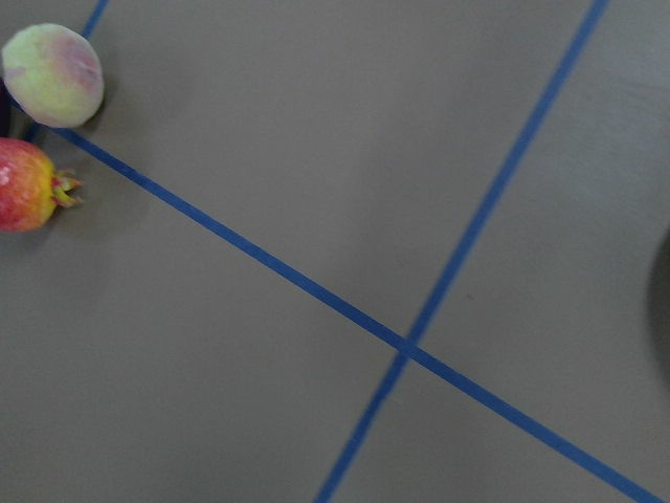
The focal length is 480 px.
camera depth of point (644,437) - 328 mm.
camera-nearest of point (646,323) and point (130,140) - Point (646,323).
point (565,316) camera distance - 346 mm.
measured depth of point (507,465) - 342 mm.
point (364,457) depth - 360 mm.
